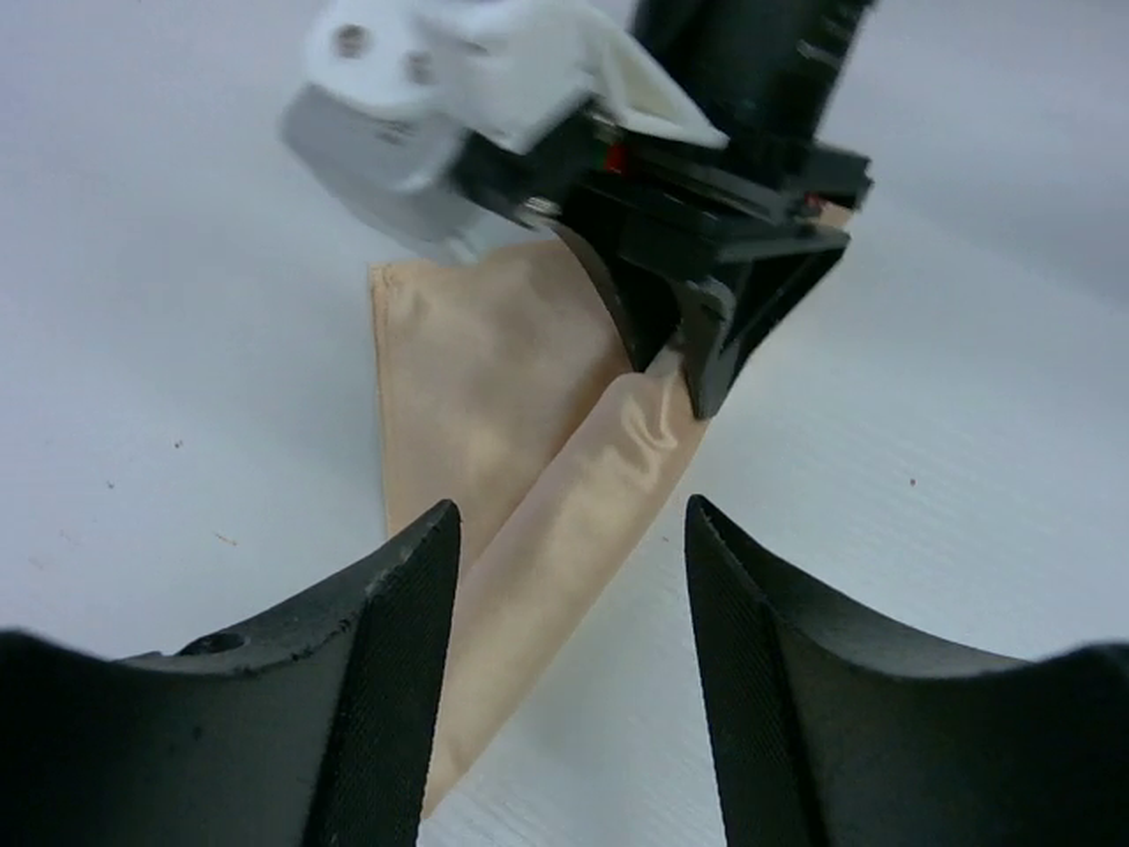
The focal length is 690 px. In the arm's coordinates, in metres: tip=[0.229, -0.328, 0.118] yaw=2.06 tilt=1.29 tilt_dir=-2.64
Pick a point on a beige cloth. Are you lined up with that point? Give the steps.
Beige cloth: at (515, 413)
Going straight down, the gripper lands at: (590, 592)
Gap right in the image ~ -0.029 m
Gap up in the image ~ 0.072 m
Image right, in the arm's axes = (cos(yaw), sin(yaw)) = (cos(2.06), sin(2.06)) = (-0.470, 0.883)
Image up, in the arm's axes = (-sin(yaw), cos(yaw)) = (-0.883, -0.470)
Move = gap right * image right + gap up * image up = -0.029 * (-0.470, 0.883) + 0.072 * (-0.883, -0.470) = (-0.050, -0.059) m
New position = tip + move = (0.229, -0.328) + (-0.050, -0.059) = (0.179, -0.387) m
Length of the move = sqrt((-0.050)**2 + (-0.059)**2) = 0.077 m
Lined up (within 0.02 m)? 0.077 >= 0.02, so no
